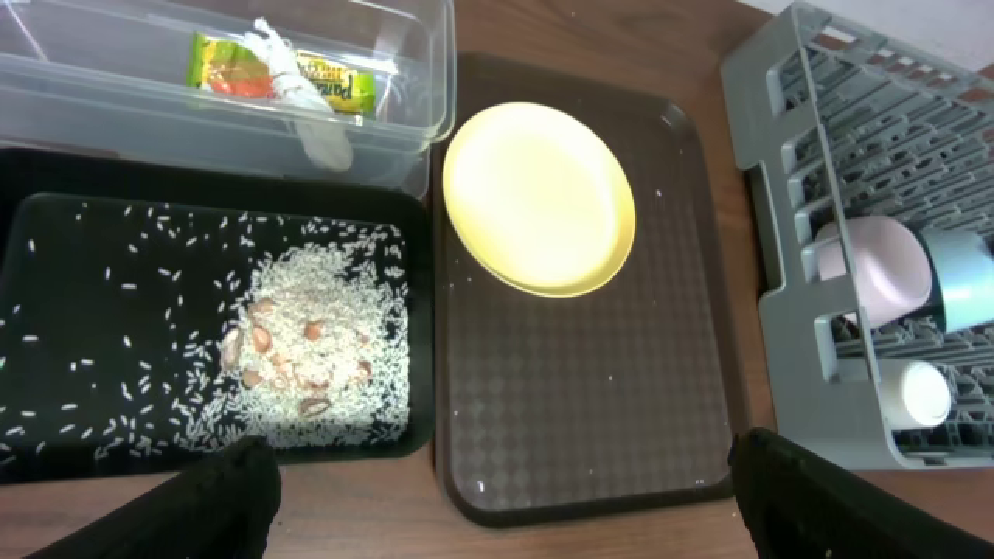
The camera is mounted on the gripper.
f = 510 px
how far do the fingers have to go forward to get to the brown tray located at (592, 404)
Tell me briefly.
Answer: Around 26.3 centimeters to go.
how far do the fingers have to go forward to get to the black container located at (39, 173)
Tell me briefly.
Answer: Around 23.3 centimeters to go.
What is the lateral distance, with direction, from the gripper tips to the black container located at (39, 173)? Tell me briefly.
Answer: My estimate is 28.3 centimeters left.
To center the gripper on the brown tray, go left or right? Tell me briefly.
Answer: Right, I think.
